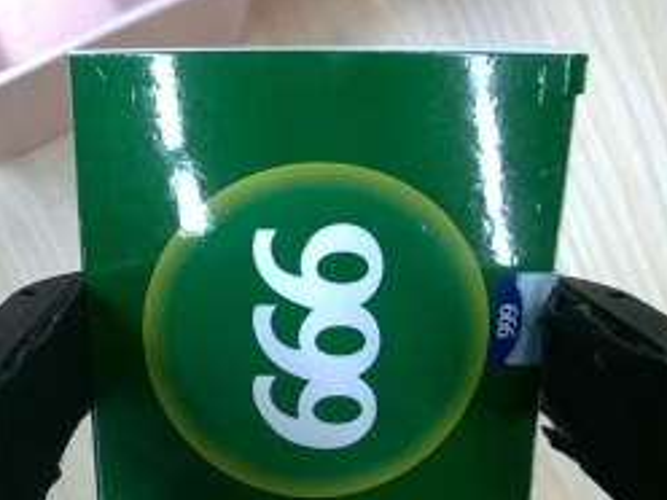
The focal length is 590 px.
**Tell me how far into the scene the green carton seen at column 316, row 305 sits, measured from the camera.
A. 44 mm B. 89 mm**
B. 89 mm

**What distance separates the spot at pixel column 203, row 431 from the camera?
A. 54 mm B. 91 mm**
B. 91 mm

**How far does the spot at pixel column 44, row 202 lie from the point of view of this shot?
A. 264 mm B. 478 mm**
A. 264 mm

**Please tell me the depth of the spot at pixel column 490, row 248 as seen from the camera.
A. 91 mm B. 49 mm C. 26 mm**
A. 91 mm

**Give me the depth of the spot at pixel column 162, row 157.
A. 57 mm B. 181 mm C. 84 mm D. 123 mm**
C. 84 mm

